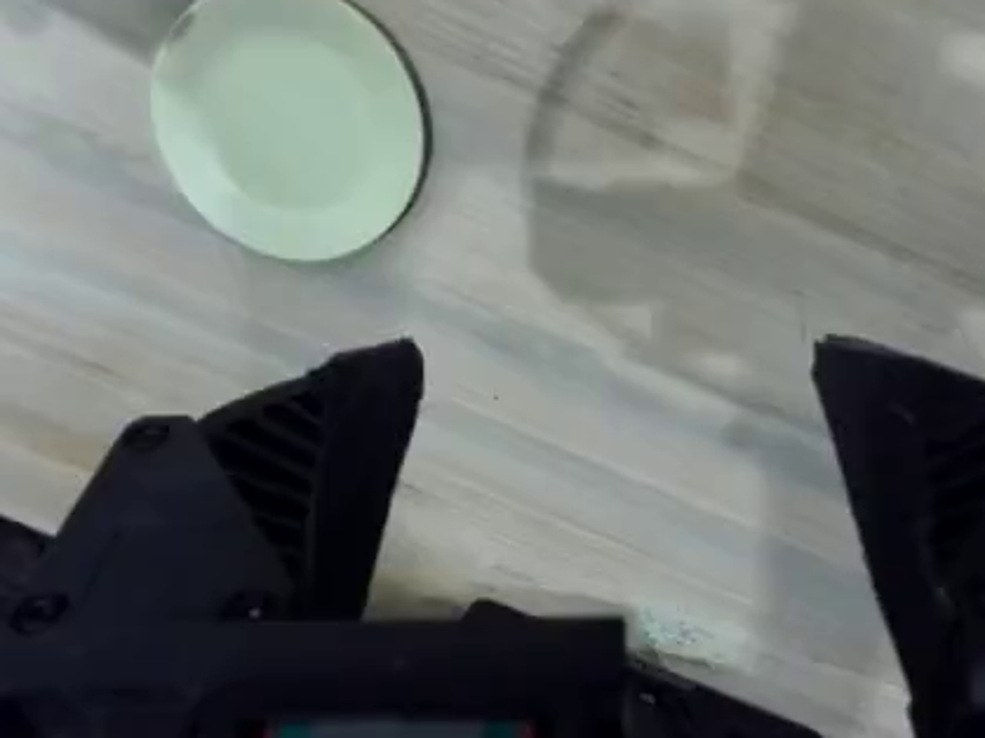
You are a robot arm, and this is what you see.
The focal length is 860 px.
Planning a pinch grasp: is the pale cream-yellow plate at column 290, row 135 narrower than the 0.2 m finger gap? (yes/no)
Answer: Yes.
